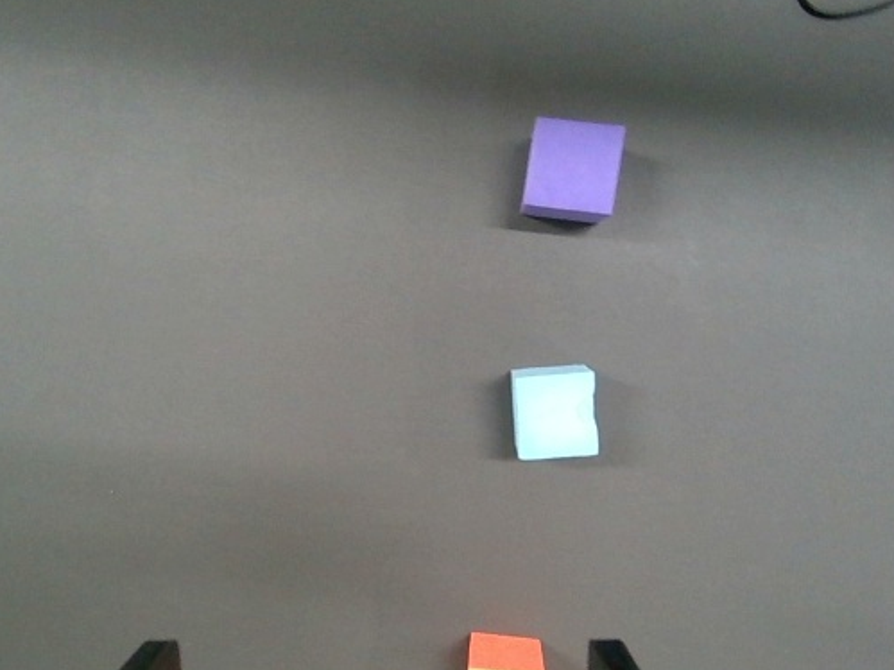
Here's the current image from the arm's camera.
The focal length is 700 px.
1. Suppose the gripper picks items starting from the bottom of the frame and working up. Which of the light blue block located at (x=552, y=398) or the orange block located at (x=506, y=663) does it pick second?
[A] the light blue block
[B] the orange block
A
2. Viewing this photo on a small screen that starts at the top and scrolls down, which of the light blue block located at (x=552, y=398) or the orange block located at (x=506, y=663) comes into view first?
[A] the orange block
[B] the light blue block
B
